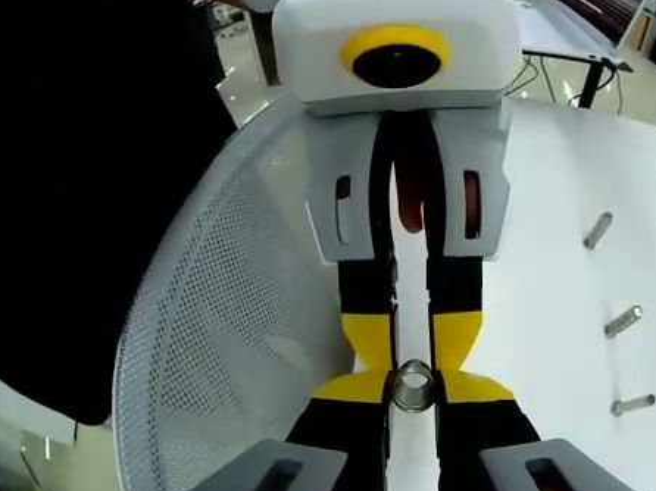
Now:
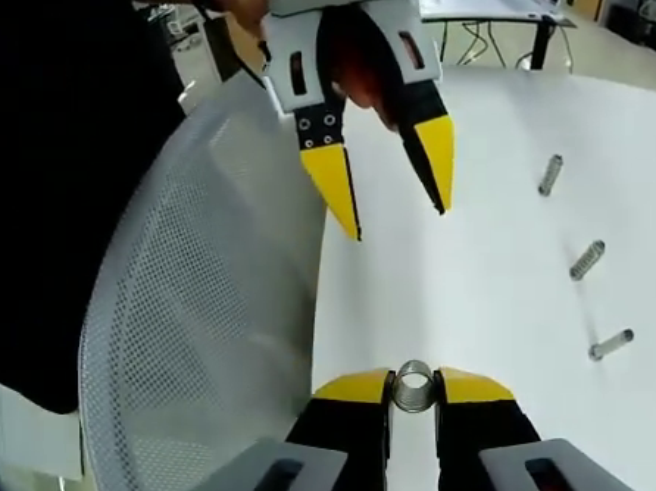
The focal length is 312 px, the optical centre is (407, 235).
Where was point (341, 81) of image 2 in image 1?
moved
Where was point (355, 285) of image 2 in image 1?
[398, 323]
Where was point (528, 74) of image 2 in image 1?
[579, 113]
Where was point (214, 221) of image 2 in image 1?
[260, 243]
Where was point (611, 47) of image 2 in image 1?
[652, 79]
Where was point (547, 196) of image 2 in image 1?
[592, 249]
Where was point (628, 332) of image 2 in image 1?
[651, 397]
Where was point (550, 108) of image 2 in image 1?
[600, 153]
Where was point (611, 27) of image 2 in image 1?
[653, 58]
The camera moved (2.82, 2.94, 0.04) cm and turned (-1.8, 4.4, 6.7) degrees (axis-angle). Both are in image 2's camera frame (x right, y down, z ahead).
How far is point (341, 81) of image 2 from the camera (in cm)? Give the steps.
Same point in image 1: it moved, so can't triangulate
Depth ≈ 16.9 cm
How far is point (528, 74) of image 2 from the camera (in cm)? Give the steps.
Same point in image 1: (579, 113)
Lens distortion: too large to triangulate
Depth ≈ 53.2 cm
